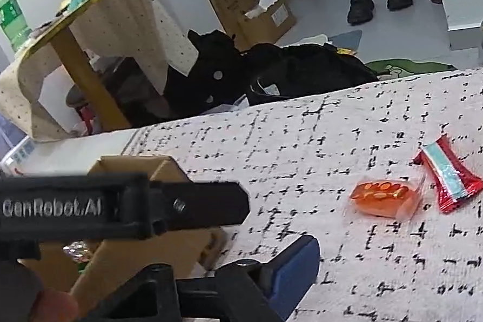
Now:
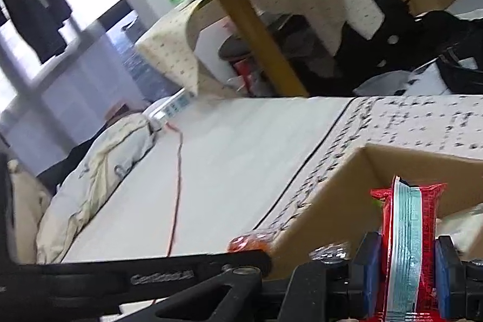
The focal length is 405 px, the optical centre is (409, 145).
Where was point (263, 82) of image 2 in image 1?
[100, 125]
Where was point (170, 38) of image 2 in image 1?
[7, 84]
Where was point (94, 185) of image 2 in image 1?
out of view
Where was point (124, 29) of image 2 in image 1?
out of view
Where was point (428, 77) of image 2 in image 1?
[242, 108]
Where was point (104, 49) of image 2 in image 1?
out of view
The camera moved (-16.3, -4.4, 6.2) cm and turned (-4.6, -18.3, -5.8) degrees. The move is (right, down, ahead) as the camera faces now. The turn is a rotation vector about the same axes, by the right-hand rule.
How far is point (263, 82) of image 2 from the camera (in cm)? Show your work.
Match in image 1: (100, 125)
Lens distortion: too large to triangulate
Depth ≈ 147.1 cm
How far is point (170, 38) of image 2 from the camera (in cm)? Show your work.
Match in image 1: (7, 84)
Lens distortion: too large to triangulate
Depth ≈ 72.9 cm
